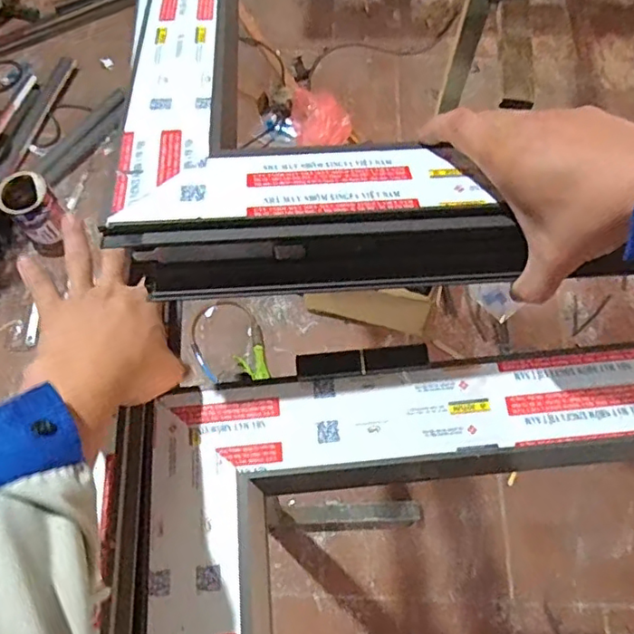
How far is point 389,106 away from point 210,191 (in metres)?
1.539

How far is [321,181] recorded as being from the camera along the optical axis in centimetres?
41.7

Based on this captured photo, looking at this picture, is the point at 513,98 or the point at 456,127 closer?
the point at 456,127

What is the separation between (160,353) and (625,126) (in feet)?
1.164

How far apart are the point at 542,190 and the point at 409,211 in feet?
0.285

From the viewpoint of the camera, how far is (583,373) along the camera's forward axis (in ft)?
1.559

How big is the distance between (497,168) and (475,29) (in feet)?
2.672

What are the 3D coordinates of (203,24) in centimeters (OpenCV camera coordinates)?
(-10.9, -28.1, 55.7)

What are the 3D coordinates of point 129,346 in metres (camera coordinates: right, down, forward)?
(-0.134, 0.021, 0.415)

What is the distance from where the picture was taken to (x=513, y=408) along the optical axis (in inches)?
18.35

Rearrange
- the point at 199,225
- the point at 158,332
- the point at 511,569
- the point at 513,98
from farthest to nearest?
the point at 511,569 > the point at 513,98 > the point at 158,332 > the point at 199,225

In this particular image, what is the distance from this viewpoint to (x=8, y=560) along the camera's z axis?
0.850ft

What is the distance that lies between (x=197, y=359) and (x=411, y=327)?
1.781ft

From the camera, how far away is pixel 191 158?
434 mm

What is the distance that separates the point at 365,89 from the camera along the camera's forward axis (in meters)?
1.843

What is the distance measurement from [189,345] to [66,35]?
114.4 centimetres

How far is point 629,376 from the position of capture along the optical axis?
18.70 inches

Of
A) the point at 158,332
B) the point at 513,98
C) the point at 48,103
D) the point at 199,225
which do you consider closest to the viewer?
the point at 199,225

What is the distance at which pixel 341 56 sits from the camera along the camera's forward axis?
6.222 ft

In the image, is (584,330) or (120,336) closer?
(120,336)

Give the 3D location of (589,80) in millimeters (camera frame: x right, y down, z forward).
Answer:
(886, -771, 1894)

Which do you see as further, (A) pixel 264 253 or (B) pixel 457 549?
(B) pixel 457 549

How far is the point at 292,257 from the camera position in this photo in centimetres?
40.9
